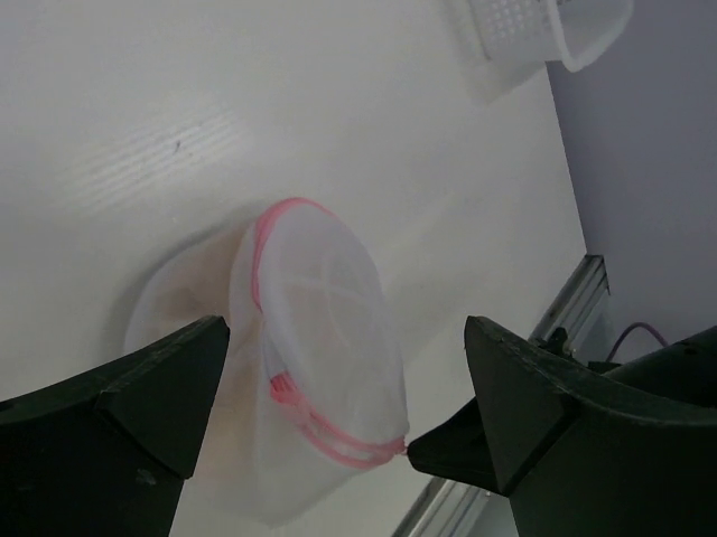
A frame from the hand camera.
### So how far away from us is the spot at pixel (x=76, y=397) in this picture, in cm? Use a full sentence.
The spot at pixel (x=76, y=397) has a depth from the camera of 7.9 centimeters.

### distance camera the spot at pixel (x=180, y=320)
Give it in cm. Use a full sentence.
Measured from the camera, the spot at pixel (x=180, y=320) is 29.2 centimeters away.

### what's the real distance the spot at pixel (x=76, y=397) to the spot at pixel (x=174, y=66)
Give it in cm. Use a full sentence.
In the real scene, the spot at pixel (x=76, y=397) and the spot at pixel (x=174, y=66) are separated by 27.3 centimeters, point to point.

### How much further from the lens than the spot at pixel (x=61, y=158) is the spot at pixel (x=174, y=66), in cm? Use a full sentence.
The spot at pixel (x=174, y=66) is more remote from the camera than the spot at pixel (x=61, y=158) by 4.1 centimeters.

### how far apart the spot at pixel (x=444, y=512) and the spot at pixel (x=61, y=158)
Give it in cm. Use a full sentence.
The spot at pixel (x=61, y=158) lies at a distance from the spot at pixel (x=444, y=512) of about 50.5 centimeters.

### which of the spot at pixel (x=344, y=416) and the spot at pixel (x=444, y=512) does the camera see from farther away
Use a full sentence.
Seen from the camera, of the spot at pixel (x=344, y=416) and the spot at pixel (x=444, y=512) the further one is the spot at pixel (x=444, y=512).

